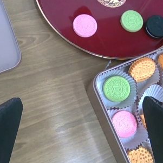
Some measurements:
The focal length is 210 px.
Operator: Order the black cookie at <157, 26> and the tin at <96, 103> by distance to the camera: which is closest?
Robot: The tin is nearer the lens.
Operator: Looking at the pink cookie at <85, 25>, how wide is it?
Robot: 4.5 centimeters or so.
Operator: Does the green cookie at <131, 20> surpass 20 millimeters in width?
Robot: yes
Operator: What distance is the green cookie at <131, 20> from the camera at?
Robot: 40.2 centimeters, roughly.
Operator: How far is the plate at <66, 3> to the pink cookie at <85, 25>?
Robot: Best guess: 5.8 centimeters.
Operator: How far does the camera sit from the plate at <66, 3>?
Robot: It's 39.4 centimeters away.
